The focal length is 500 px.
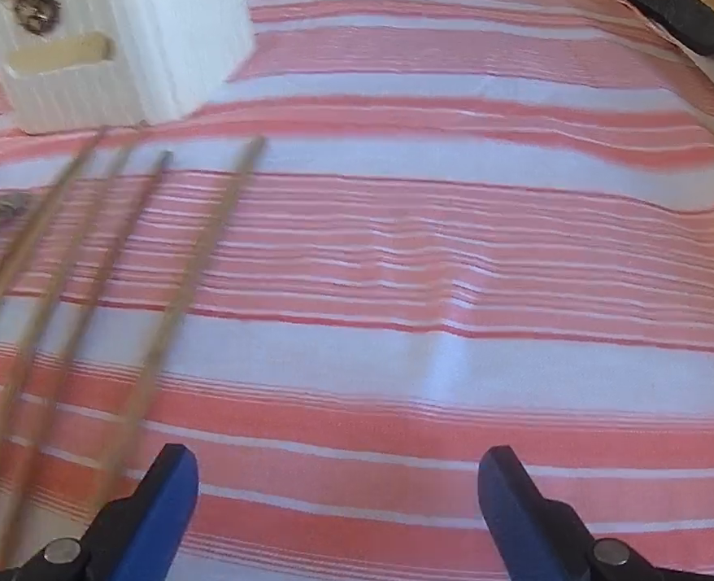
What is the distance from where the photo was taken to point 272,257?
7.43 inches

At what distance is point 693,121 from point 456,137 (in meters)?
0.15

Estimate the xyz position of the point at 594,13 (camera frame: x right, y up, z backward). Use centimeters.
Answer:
(22.2, 25.8, -37.3)

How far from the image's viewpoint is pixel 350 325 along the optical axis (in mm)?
166

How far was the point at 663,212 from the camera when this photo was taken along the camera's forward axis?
19.5 centimetres

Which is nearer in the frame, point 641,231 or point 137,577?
point 137,577

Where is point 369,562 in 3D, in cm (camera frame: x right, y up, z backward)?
(0.4, -7.0, -11.6)

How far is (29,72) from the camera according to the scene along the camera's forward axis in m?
0.24

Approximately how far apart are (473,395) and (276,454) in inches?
2.42

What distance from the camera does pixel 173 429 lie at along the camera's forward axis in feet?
0.47

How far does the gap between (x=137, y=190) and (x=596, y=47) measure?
322 millimetres

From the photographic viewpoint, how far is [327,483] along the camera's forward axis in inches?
5.15

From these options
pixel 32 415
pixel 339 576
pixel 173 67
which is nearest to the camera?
pixel 339 576

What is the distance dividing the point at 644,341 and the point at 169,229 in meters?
0.19

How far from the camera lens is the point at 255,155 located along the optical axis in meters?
0.23

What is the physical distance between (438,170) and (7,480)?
21.3 centimetres

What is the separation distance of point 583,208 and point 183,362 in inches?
6.75

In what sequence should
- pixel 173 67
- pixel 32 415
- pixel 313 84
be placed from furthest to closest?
pixel 313 84 → pixel 173 67 → pixel 32 415

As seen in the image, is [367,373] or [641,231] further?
[641,231]

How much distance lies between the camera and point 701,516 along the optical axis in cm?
11.2

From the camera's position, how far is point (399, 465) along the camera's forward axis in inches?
5.26

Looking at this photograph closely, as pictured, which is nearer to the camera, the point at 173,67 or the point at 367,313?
the point at 367,313

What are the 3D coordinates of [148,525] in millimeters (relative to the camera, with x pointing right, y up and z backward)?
(-38, -43, -78)
